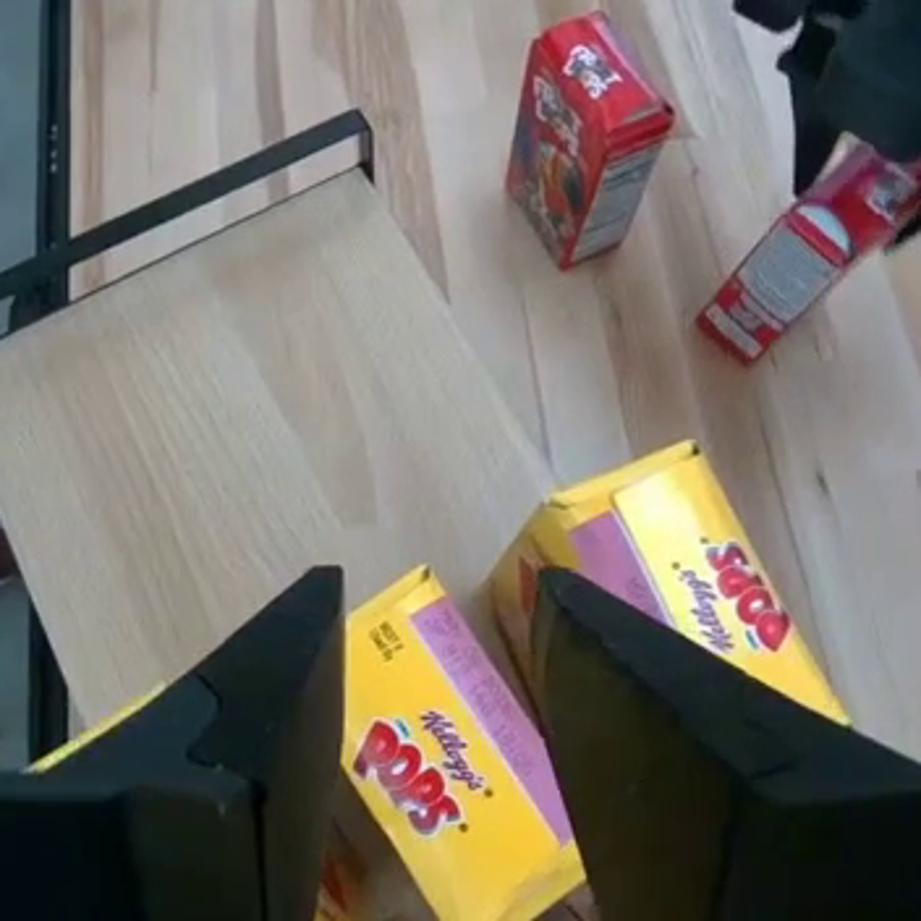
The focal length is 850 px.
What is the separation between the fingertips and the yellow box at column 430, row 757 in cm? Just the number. 7.8
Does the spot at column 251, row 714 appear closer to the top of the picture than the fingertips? no
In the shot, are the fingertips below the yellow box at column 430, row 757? no
